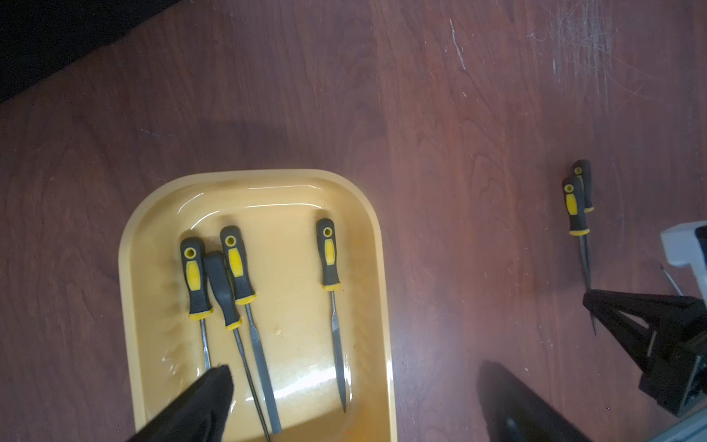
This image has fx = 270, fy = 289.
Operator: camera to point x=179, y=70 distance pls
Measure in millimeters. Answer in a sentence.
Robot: Point x=179, y=70 sits 227 millimeters from the camera.
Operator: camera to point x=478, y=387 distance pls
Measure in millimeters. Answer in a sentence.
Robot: Point x=478, y=387 sits 306 millimeters from the camera.
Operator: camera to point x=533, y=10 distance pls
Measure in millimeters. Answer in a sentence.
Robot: Point x=533, y=10 sits 326 millimeters from the camera.
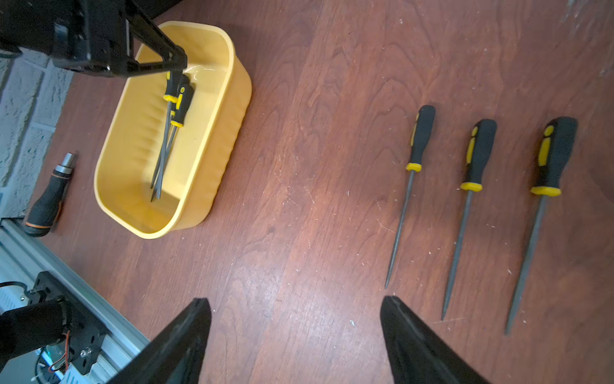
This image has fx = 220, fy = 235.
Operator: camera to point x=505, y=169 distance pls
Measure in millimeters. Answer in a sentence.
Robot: Point x=505, y=169 sits 197 millimeters from the camera.
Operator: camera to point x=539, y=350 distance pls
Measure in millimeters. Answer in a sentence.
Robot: Point x=539, y=350 sits 177 millimeters from the camera.
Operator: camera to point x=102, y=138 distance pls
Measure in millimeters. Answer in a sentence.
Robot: Point x=102, y=138 sits 400 millimeters from the camera.
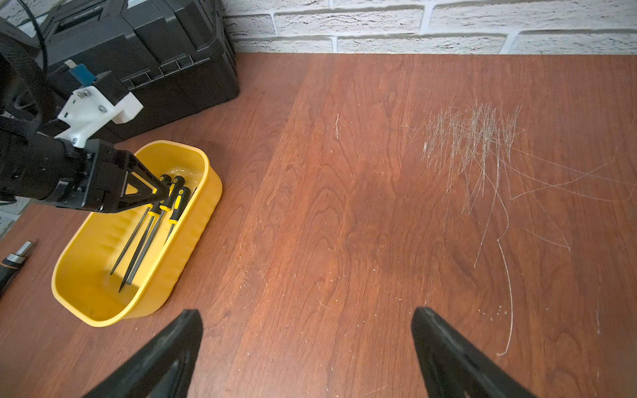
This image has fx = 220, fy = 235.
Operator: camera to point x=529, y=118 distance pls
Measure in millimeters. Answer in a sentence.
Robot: Point x=529, y=118 sits 329 millimeters from the camera.
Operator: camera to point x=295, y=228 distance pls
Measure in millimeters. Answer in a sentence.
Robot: Point x=295, y=228 sits 327 millimeters from the camera.
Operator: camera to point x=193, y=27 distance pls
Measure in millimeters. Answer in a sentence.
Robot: Point x=193, y=27 sits 372 millimeters from the camera.
